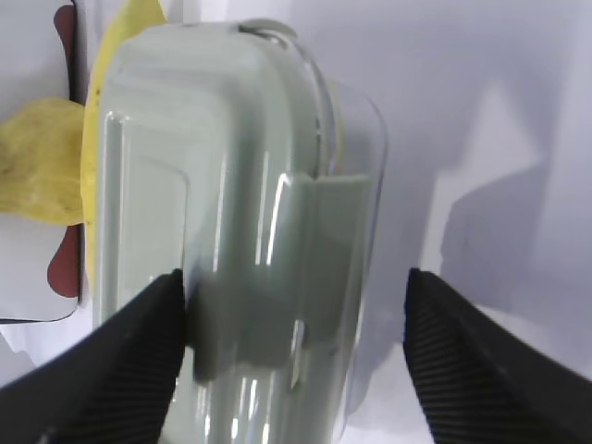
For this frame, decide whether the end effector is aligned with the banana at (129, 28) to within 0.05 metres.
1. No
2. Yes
1
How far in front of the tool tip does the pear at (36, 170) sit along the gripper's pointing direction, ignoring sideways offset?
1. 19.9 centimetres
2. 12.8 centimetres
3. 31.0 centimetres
2
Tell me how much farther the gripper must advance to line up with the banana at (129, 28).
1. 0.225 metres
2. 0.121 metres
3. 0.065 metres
2
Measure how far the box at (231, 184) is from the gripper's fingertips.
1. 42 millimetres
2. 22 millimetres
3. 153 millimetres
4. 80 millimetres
1
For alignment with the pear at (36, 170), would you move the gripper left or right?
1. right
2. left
2
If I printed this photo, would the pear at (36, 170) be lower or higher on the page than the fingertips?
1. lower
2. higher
2
